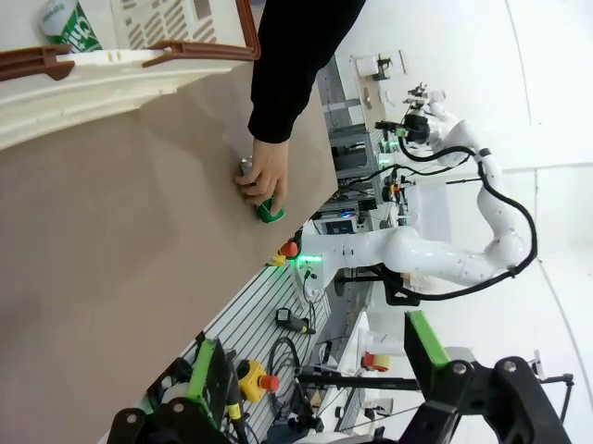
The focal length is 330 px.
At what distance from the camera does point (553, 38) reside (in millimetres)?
2734

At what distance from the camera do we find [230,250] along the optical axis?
59.7 centimetres

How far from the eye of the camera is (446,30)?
330.7 cm

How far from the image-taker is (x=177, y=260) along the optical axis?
0.474 metres

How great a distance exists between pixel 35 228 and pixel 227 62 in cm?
25.7

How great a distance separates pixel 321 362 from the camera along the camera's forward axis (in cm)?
136.6

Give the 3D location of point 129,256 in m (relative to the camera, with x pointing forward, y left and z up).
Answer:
(0.390, 0.223, -0.022)

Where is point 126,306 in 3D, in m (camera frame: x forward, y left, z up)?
(0.381, 0.225, -0.085)

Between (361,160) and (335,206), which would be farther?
(335,206)

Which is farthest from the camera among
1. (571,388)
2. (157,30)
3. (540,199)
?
(540,199)

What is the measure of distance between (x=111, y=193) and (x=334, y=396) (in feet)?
3.521

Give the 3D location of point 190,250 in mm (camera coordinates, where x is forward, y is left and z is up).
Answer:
(500, 176, -16)

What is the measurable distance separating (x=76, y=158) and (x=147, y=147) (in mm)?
117

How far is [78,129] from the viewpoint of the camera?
0.311m

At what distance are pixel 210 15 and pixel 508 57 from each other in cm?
435.1

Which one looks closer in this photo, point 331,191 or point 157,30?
point 157,30

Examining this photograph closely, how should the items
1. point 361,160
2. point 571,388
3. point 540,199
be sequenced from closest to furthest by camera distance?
point 571,388 < point 361,160 < point 540,199

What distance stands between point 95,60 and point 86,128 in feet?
0.722

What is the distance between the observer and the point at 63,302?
29.7 centimetres

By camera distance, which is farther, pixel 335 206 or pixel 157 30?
pixel 335 206

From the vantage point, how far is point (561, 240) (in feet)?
12.583

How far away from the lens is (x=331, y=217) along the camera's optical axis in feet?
13.078

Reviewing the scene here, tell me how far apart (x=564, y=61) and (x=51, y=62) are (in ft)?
15.851
